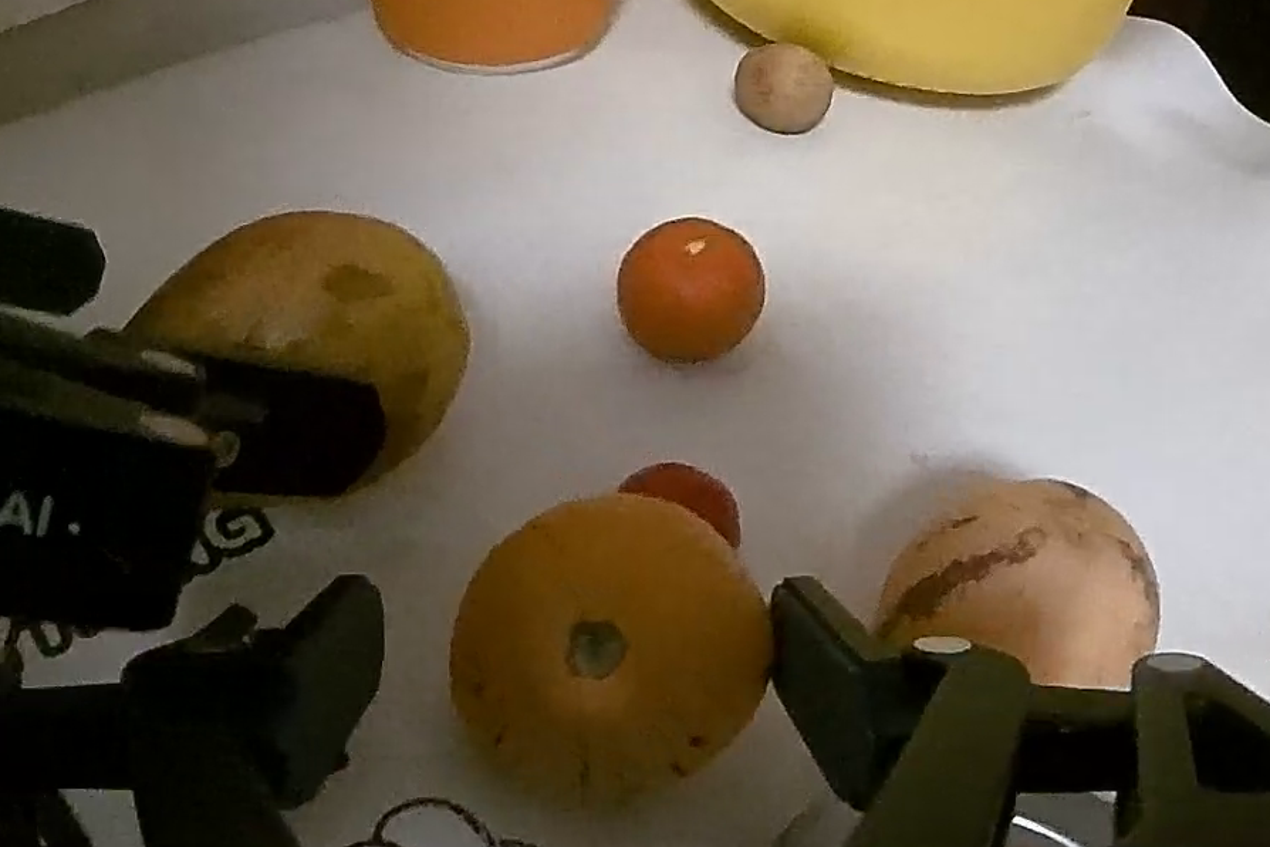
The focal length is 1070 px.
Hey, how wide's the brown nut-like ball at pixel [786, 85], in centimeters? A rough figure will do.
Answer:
3cm
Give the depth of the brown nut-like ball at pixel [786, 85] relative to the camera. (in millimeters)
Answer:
299mm
